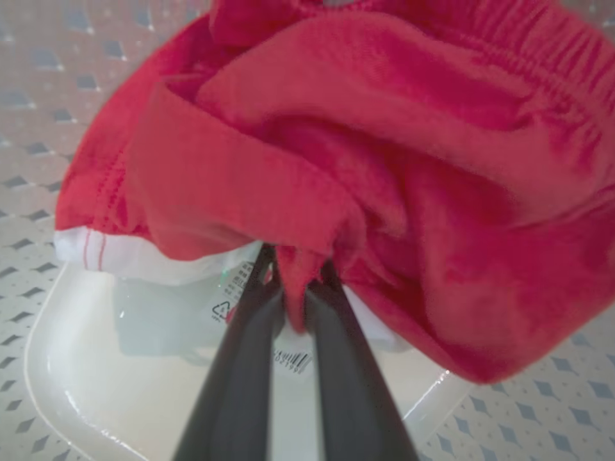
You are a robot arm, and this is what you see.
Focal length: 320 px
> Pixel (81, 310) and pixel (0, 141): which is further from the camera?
Probably pixel (81, 310).
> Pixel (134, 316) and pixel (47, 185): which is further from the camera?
Probably pixel (134, 316).
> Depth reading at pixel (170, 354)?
The camera is 16.4 centimeters from pixel (170, 354).
